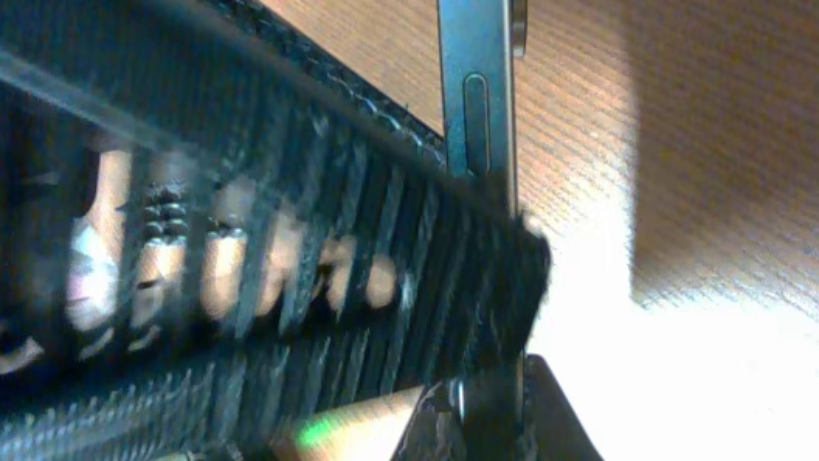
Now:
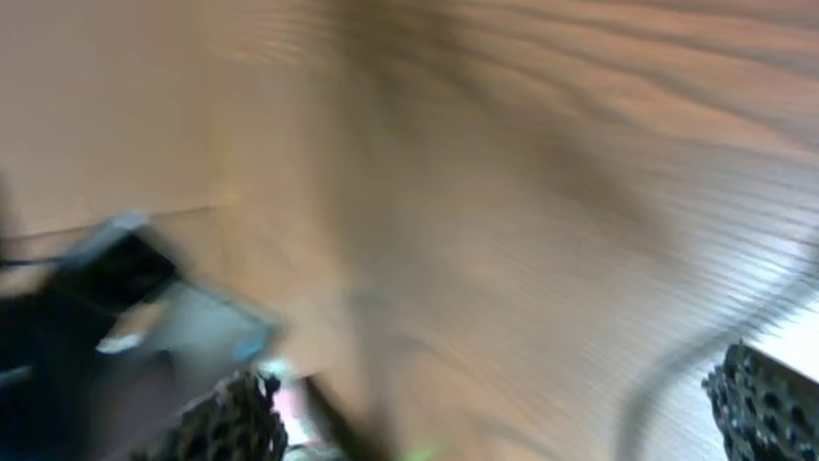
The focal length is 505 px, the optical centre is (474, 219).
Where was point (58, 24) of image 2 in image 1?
out of view
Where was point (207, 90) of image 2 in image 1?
out of view
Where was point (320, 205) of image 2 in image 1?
hidden
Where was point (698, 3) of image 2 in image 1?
out of view
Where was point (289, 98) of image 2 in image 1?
out of view
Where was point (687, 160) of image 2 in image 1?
out of view
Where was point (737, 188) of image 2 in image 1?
out of view
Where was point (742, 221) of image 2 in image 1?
out of view
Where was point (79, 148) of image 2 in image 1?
out of view
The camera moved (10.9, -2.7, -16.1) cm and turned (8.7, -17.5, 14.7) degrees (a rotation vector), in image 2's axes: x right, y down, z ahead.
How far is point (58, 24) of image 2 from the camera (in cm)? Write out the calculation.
In image 1: out of view, so can't triangulate
Depth ≈ 68.3 cm
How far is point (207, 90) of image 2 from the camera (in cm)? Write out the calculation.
In image 1: out of view, so can't triangulate
Depth ≈ 80.6 cm
